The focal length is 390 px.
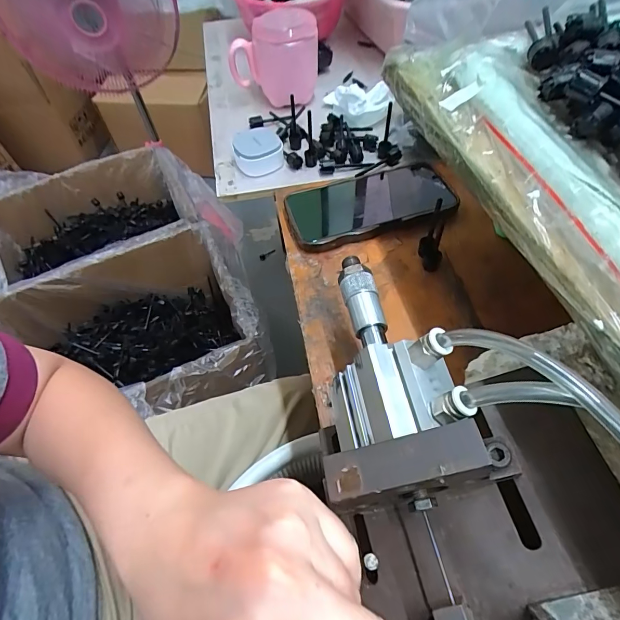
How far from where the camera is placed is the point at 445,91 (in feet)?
0.864

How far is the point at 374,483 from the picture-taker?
16.8 centimetres

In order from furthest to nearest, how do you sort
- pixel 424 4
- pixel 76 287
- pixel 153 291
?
pixel 153 291 > pixel 76 287 > pixel 424 4

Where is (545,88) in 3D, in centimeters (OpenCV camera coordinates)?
(14.1, -13.3, 23.2)

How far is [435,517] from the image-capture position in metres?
0.213

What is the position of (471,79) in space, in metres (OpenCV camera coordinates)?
(0.107, -0.153, 0.256)

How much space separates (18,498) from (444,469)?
0.349 metres

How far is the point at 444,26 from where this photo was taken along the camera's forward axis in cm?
37.4

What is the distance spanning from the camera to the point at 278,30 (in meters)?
0.456

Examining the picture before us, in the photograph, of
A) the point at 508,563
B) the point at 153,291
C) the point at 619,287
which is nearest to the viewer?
the point at 619,287

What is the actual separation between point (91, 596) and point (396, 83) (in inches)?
18.82

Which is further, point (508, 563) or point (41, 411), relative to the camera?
point (41, 411)

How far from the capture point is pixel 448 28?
1.220 feet

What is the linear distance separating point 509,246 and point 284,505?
1.068ft

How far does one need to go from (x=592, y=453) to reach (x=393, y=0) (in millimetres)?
573

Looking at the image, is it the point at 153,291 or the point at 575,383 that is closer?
the point at 575,383

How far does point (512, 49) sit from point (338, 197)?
214 millimetres

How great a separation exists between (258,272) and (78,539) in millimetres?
1050

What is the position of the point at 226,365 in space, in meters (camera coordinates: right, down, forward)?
(-0.132, 0.087, 0.613)

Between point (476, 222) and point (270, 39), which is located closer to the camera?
point (476, 222)

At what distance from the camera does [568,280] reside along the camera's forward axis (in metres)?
0.176

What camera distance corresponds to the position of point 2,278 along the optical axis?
2.309ft

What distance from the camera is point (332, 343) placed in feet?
1.042
